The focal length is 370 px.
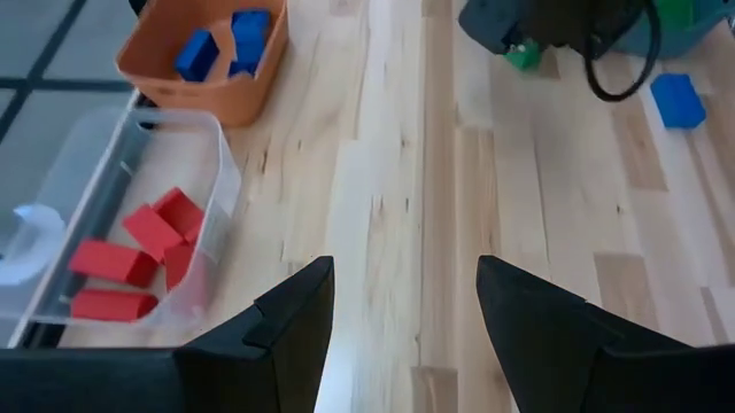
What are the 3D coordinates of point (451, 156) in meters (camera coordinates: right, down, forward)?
(0.089, -0.060, 0.411)

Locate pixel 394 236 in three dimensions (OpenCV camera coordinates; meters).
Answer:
(0.023, 0.026, 0.371)

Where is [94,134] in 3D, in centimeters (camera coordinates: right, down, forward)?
(-26.8, -7.4, 35.7)

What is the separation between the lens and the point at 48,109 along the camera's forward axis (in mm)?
1555

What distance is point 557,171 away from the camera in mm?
397

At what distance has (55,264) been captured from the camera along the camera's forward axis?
33.3cm

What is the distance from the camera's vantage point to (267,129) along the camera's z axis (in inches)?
17.25

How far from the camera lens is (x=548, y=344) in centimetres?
7.2

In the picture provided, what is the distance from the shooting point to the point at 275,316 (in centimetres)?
6.9

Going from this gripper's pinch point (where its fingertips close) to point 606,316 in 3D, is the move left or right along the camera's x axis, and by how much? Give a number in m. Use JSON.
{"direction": "right", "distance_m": 0.034}

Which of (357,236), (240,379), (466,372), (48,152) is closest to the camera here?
(240,379)

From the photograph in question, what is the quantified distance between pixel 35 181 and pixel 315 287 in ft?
5.979

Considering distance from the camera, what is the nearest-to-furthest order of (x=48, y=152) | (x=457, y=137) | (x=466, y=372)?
(x=466, y=372), (x=457, y=137), (x=48, y=152)

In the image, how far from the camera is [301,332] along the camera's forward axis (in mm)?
72

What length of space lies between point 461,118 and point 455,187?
0.094 meters

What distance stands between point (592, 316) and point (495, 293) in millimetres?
27

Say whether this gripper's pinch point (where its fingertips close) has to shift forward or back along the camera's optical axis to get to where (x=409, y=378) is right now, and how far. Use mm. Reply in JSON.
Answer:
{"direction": "forward", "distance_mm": 203}

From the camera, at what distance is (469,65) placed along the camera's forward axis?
47.2cm

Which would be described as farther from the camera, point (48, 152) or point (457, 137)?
point (48, 152)

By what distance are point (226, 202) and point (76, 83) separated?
1.786 m

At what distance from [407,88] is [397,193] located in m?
0.148

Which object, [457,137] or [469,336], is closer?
[469,336]

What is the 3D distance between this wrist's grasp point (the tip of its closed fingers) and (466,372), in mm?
246

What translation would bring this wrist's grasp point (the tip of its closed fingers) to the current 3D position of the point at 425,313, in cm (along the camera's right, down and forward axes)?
(3.9, 7.4, 22.7)

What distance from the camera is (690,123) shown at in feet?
1.334

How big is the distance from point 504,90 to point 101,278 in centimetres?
47.8

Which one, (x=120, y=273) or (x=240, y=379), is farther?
(x=120, y=273)
